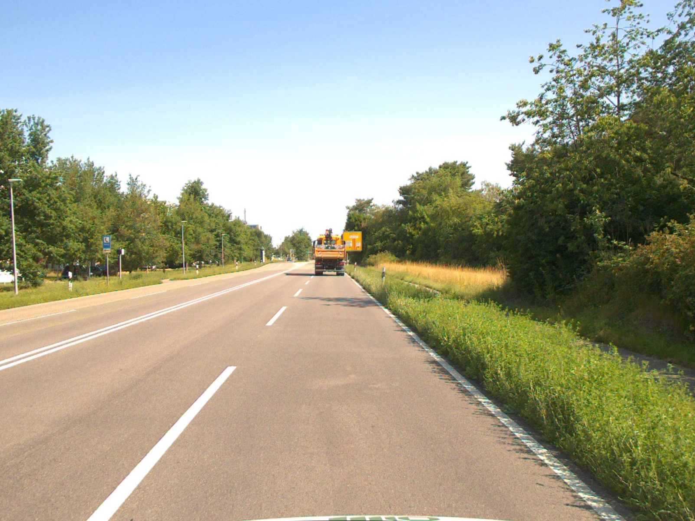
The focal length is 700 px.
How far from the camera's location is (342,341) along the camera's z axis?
13.1 meters

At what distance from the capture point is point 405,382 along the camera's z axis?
875 cm

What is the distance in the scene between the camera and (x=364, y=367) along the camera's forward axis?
391 inches

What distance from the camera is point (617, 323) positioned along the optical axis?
1431cm

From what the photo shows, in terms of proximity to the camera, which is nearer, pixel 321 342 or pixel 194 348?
pixel 194 348

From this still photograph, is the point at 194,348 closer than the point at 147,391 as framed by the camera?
No

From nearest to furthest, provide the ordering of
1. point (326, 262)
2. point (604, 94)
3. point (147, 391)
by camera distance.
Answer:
point (147, 391) → point (604, 94) → point (326, 262)

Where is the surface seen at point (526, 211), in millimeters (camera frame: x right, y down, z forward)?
(5635, -1479, 22113)

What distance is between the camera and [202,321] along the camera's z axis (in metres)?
16.5

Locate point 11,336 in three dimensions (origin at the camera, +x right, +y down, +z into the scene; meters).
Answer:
(-6.74, 1.45, 14.08)

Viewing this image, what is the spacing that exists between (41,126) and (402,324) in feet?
117

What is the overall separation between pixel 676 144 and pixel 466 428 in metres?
14.6

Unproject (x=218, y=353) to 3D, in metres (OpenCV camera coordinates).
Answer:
(-2.04, 1.40, 11.08)

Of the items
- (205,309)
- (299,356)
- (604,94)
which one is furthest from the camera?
(604,94)

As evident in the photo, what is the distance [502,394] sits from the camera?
7822 mm

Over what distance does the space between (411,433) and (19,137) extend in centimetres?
4161

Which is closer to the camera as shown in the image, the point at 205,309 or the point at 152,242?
the point at 205,309

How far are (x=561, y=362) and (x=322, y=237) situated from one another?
183 feet

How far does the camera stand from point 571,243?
2037 cm

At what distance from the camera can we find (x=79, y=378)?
8.88 meters

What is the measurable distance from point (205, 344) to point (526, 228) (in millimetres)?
12652

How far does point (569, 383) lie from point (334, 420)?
7.22 feet

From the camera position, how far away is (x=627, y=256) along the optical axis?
16.9 metres
